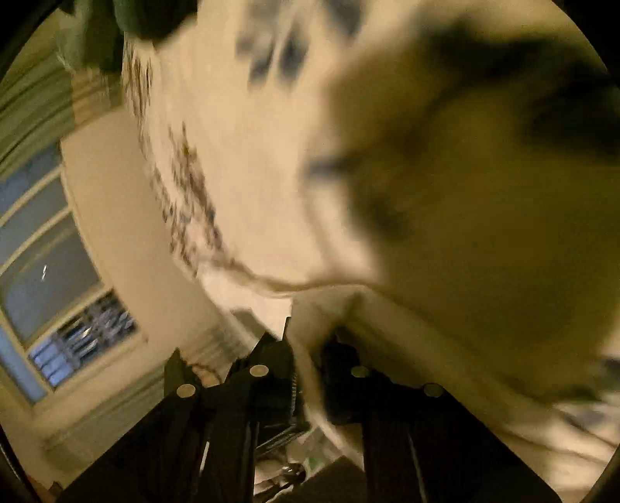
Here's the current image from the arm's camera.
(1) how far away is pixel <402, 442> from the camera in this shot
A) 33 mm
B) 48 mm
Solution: B) 48 mm
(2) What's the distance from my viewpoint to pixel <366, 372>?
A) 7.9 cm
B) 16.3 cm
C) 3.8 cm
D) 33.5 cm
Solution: A) 7.9 cm
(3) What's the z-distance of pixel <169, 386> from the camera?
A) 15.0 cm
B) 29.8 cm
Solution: B) 29.8 cm
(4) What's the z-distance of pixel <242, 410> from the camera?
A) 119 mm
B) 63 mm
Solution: B) 63 mm
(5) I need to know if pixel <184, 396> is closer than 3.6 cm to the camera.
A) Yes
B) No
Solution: B) No
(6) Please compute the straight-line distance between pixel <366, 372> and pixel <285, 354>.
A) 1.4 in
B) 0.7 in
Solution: A) 1.4 in
